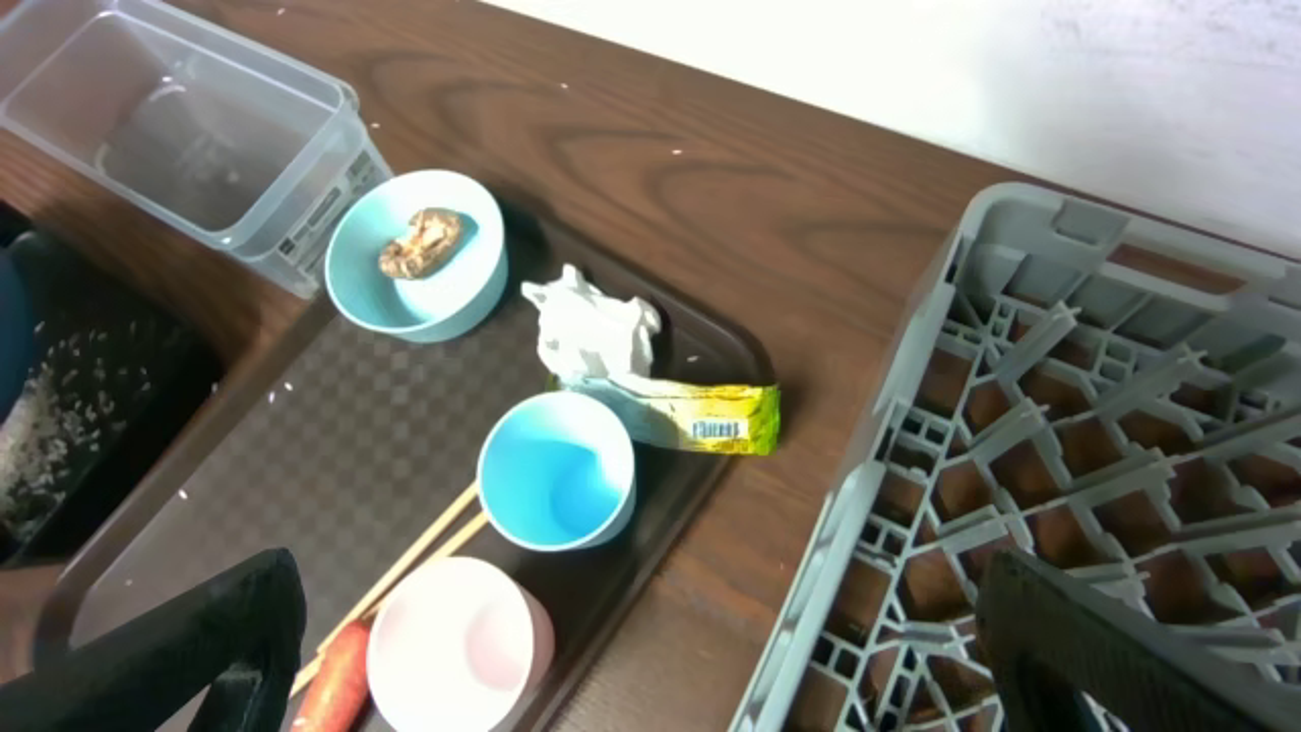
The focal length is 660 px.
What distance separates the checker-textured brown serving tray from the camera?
approximately 42.5 centimeters
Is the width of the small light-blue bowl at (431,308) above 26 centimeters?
no
